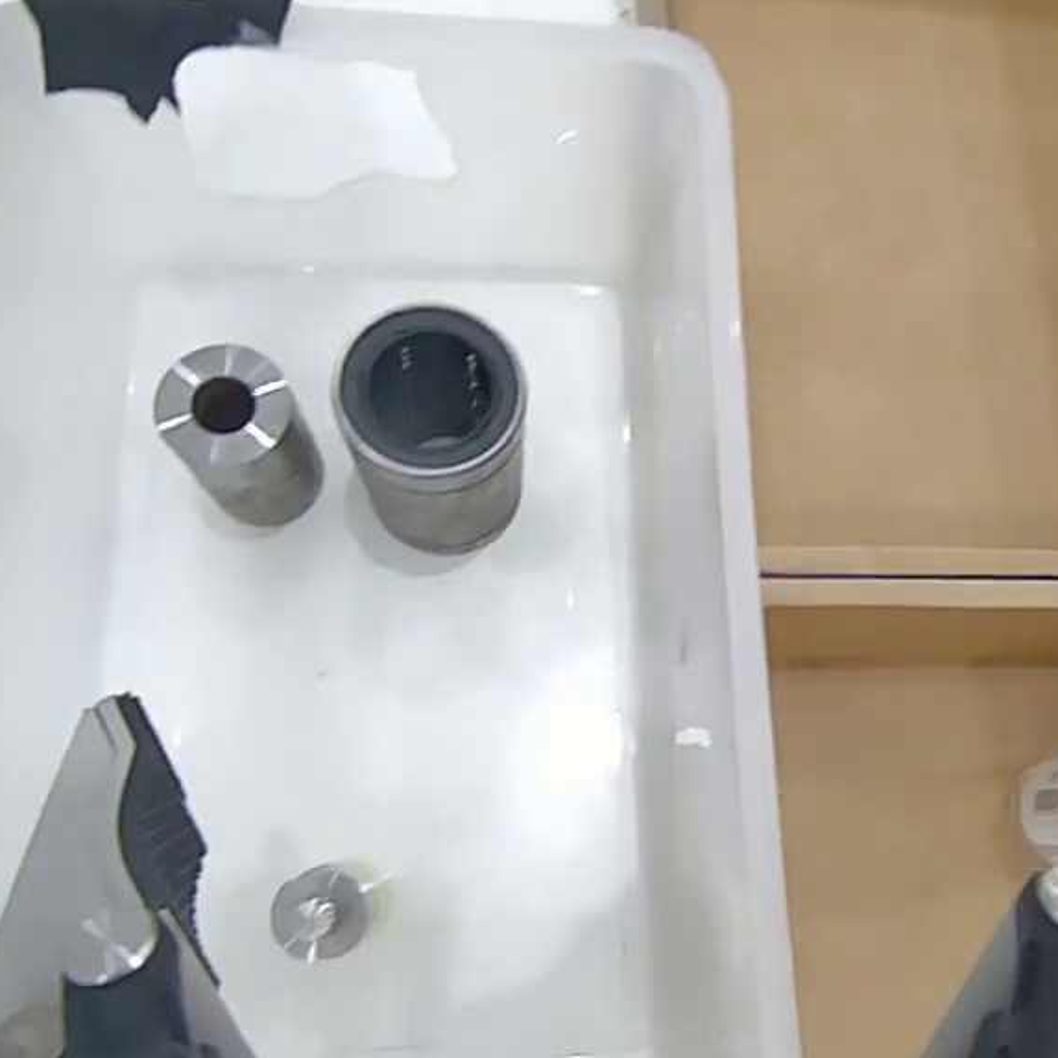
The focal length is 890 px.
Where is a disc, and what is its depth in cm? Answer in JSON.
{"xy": [322, 913], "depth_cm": 22.9}
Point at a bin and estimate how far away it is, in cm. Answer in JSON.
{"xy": [722, 311], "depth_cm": 22.3}
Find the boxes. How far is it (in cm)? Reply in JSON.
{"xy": [964, 255], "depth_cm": 34.9}
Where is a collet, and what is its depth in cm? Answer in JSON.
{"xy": [229, 436], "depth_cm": 24.7}
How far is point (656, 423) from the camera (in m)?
0.29
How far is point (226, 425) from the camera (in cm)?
25.6
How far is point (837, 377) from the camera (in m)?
0.33
